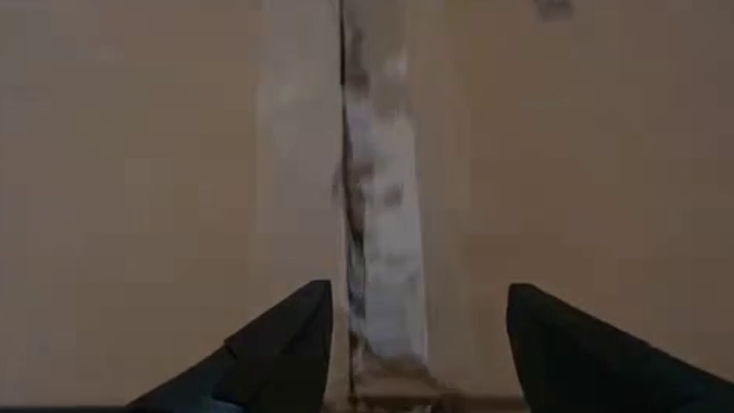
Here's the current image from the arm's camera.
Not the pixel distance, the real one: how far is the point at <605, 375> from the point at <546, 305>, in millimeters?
23 mm

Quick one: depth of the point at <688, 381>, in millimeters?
63 mm

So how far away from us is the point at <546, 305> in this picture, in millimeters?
91 mm

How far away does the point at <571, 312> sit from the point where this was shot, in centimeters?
8.8 cm

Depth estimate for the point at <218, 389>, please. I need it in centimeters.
6.1 cm

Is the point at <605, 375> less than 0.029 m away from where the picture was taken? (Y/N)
N

